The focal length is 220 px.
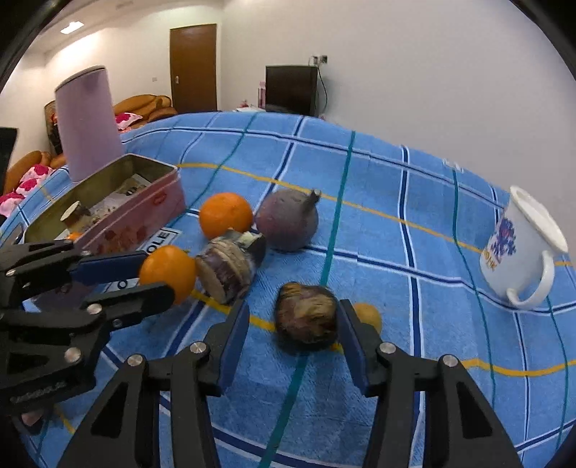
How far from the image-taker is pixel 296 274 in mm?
168

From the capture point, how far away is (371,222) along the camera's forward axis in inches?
8.56

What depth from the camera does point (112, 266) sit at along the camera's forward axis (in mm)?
105

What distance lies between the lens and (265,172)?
261 millimetres

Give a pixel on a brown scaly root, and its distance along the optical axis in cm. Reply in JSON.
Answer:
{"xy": [306, 317], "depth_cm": 11.3}

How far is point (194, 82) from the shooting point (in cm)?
290.0

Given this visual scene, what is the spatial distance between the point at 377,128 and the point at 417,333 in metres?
1.42

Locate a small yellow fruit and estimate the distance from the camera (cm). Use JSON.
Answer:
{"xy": [369, 315], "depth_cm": 12.5}

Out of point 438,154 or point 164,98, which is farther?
point 164,98

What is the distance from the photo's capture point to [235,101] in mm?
2816

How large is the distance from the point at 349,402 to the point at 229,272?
10.6cm

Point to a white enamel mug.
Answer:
(518,245)

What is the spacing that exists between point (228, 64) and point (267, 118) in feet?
12.29

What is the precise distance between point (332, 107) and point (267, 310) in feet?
5.63

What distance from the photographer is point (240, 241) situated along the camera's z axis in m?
0.14

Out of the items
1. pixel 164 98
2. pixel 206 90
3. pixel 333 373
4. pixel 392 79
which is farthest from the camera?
pixel 206 90

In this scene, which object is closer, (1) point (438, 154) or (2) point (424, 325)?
(2) point (424, 325)

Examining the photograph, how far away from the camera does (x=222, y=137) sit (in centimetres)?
29.2

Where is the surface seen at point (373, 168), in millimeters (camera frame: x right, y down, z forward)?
(103, -99, 249)

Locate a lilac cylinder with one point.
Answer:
[88, 122]

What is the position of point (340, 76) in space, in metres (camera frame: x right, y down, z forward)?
(0.356, -1.229, 1.206)
